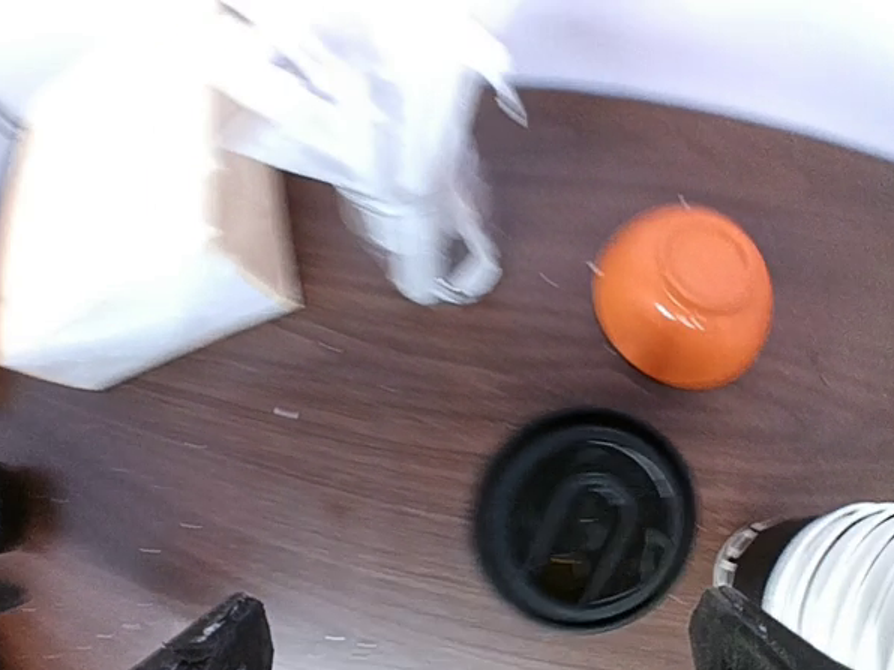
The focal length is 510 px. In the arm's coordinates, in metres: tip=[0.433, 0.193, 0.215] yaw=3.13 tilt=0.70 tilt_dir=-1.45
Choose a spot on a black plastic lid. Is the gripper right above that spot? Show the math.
Black plastic lid: pixel (588, 502)
Where the gripper would land: (508, 573)
Error right in the image ≈ 0.029 m
Error up in the image ≈ 0.024 m
Image right, in the arm's axes = (cos(yaw), sin(yaw)) = (cos(3.13), sin(3.13)) = (-1.000, 0.012)
Image up, in the arm's axes = (-sin(yaw), cos(yaw)) = (-0.012, -1.000)
Move = error right * image right + error up * image up = 0.029 * (-1.000, 0.012) + 0.024 * (-0.012, -1.000) = (-0.029, -0.024) m
Target = tip + move = (0.433, 0.193) + (-0.029, -0.024) = (0.404, 0.169) m
Distance to move = sqrt((-0.029)^2 + (-0.024)^2) = 0.038 m
Lined up (within 0.02 m)? 0.038 >= 0.02, so no
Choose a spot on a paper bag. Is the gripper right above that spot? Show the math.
Paper bag: pixel (141, 243)
Where the gripper would land: (508, 573)
Error right in the image ≈ -0.204 m
Error up in the image ≈ 0.163 m
Image right, in the arm's axes = (cos(yaw), sin(yaw)) = (cos(3.13), sin(3.13)) = (-1.000, 0.012)
Image up, in the arm's axes = (-sin(yaw), cos(yaw)) = (-0.012, -1.000)
Move = error right * image right + error up * image up = -0.204 * (-1.000, 0.012) + 0.163 * (-0.012, -1.000) = (0.202, -0.165) m
Target = tip + move = (0.433, 0.193) + (0.202, -0.165) = (0.635, 0.028) m
Distance to move = sqrt(0.202^2 + (-0.165)^2) = 0.261 m
Lined up (within 0.02 m)? 0.261 >= 0.02, so no
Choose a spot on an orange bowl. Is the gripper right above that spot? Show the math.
Orange bowl: pixel (681, 284)
Where the gripper would land: (508, 573)
Error right in the image ≈ 0.095 m
Error up in the image ≈ 0.135 m
Image right, in the arm's axes = (cos(yaw), sin(yaw)) = (cos(3.13), sin(3.13)) = (-1.000, 0.012)
Image up, in the arm's axes = (-sin(yaw), cos(yaw)) = (-0.012, -1.000)
Move = error right * image right + error up * image up = 0.095 * (-1.000, 0.012) + 0.135 * (-0.012, -1.000) = (-0.097, -0.134) m
Target = tip + move = (0.433, 0.193) + (-0.097, -0.134) = (0.336, 0.059) m
Distance to move = sqrt((-0.097)^2 + (-0.134)^2) = 0.165 m
Lined up (within 0.02 m)? 0.165 >= 0.02, so no
